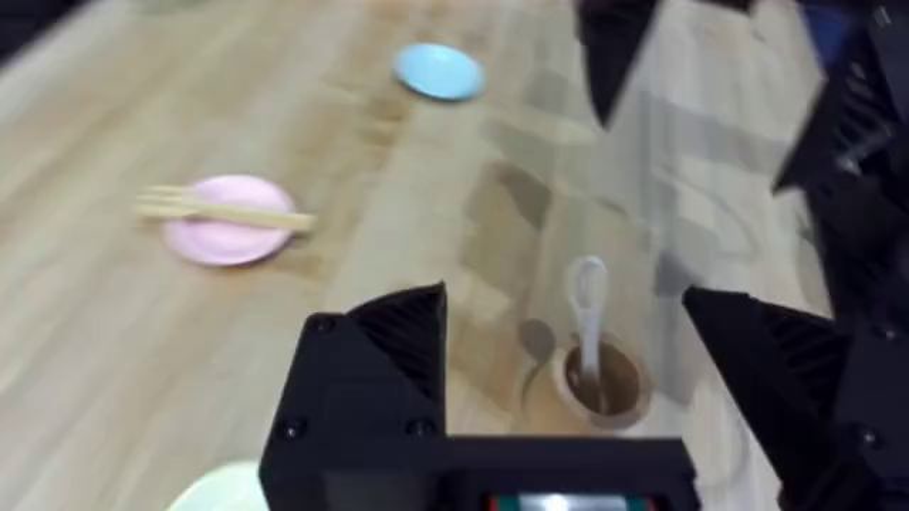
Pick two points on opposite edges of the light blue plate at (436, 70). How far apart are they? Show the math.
True size ≈ 9.0 cm
Opposite edges: (392, 63), (482, 81)
Size in the image = √((482 − 392)² + (81 − 63)²) = 92 px
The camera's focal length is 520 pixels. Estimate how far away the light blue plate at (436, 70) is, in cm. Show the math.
Distance from the camera = focal length × true size / size in the image = 520 × 9.0 / 92 = 50.9 cm
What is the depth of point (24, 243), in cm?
33.5
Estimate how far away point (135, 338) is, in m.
0.31
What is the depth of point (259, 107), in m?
0.44
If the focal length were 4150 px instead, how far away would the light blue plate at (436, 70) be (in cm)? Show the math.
Distance from the camera = focal length × true size / size in the image = 4150 × 9.0 / 92 = 406.0 cm
